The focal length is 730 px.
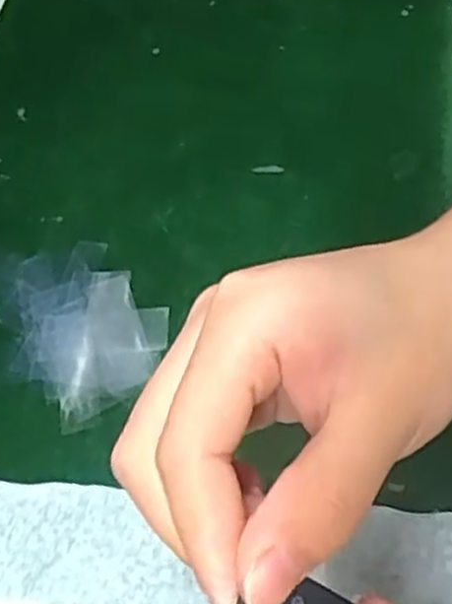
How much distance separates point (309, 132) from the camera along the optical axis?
0.375 m

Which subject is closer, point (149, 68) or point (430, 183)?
point (430, 183)

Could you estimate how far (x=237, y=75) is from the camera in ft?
1.314

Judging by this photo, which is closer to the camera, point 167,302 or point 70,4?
point 167,302

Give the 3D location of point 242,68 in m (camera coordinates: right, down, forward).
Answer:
(0.009, -0.134, 0.404)

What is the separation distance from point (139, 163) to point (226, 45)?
98 mm

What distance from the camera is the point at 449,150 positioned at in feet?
1.179

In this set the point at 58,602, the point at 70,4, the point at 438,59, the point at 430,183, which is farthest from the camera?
the point at 70,4

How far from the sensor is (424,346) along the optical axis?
0.593 ft

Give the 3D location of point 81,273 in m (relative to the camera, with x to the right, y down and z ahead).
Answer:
(-0.066, -0.015, 0.349)

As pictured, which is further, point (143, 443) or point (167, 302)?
point (167, 302)

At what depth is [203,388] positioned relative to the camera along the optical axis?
0.567 feet

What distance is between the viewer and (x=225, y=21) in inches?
16.85

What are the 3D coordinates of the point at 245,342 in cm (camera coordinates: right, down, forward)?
(0.5, 0.9, 17.5)

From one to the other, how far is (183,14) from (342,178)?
0.162 m

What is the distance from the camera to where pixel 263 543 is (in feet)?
0.540

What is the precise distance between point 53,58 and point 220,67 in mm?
106

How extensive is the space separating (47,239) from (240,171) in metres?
0.100

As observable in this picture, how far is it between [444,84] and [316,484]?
28.5 centimetres

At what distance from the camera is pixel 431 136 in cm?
36.5

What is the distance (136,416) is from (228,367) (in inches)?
1.16

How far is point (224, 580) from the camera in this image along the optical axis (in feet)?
0.554

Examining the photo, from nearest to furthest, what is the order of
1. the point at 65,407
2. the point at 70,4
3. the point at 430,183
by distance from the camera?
the point at 65,407 < the point at 430,183 < the point at 70,4
